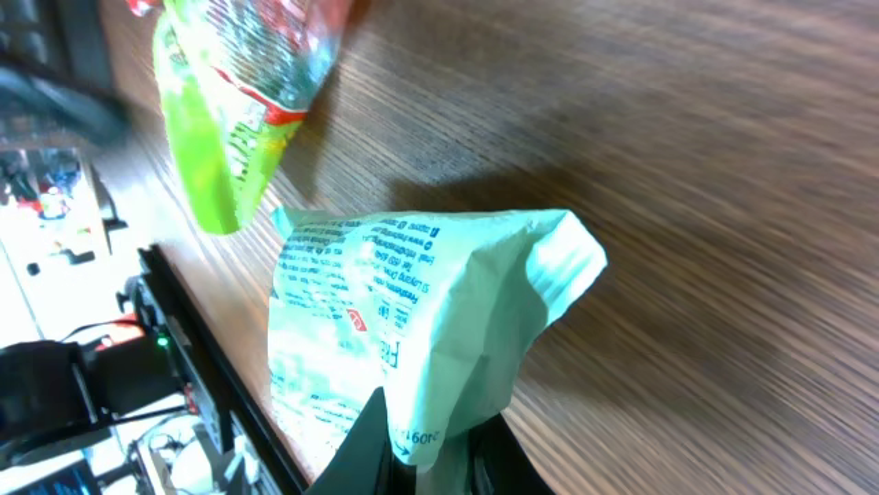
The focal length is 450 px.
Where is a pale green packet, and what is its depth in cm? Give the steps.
Pixel: (419, 296)
Endpoints: (435, 458), (437, 213)
Size in the image = √((437 − 435)² + (458 − 213)²) = 245 px
True size ≈ 4.1 cm
Depth = focal length × true size / size in the image = 450 × 4.1 / 245 = 7.5 cm
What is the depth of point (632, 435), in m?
0.110
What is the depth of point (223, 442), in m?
0.353
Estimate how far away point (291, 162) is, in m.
0.205
